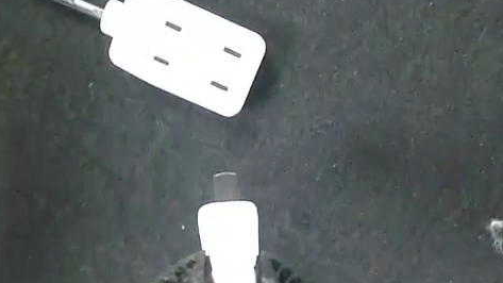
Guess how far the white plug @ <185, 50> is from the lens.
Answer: 0.161 m
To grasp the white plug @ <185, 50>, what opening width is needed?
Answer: 0.029 m
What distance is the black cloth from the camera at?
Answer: 0.184 m
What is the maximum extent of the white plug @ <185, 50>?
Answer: 0.056 m
